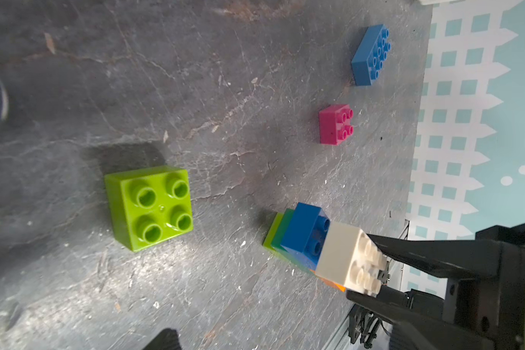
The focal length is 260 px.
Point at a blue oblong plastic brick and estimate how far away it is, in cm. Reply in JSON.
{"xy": [369, 58], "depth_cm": 29.1}
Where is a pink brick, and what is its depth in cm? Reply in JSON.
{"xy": [336, 128], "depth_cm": 25.7}
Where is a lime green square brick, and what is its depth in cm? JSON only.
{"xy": [149, 201], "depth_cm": 11.6}
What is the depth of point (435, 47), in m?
0.607
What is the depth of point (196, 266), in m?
0.170
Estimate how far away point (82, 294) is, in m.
0.121
